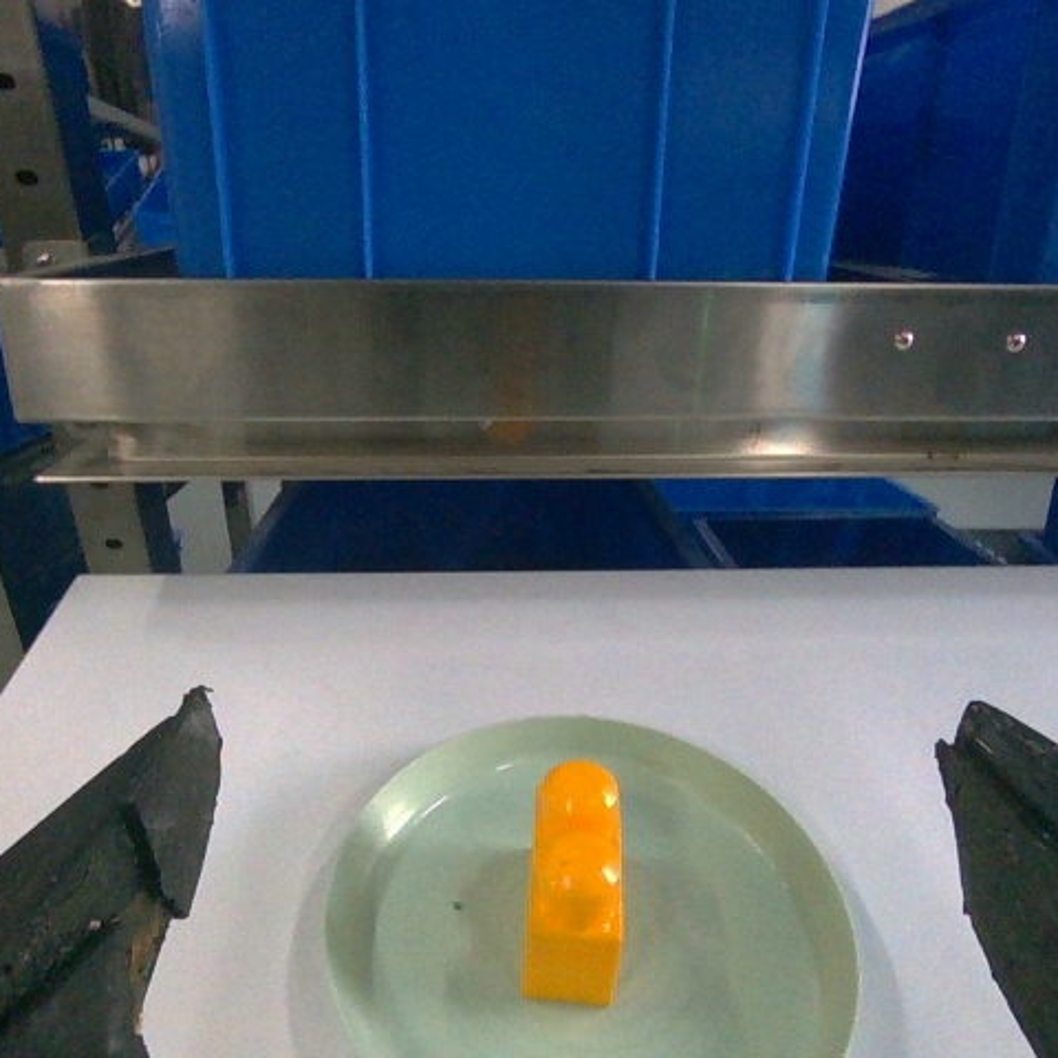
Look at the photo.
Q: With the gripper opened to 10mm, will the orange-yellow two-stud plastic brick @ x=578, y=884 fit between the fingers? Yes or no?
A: no
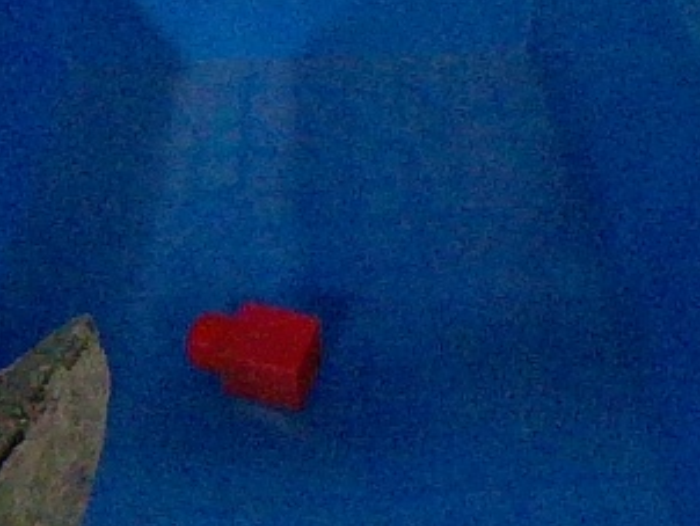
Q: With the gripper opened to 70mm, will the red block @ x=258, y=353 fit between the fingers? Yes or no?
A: yes
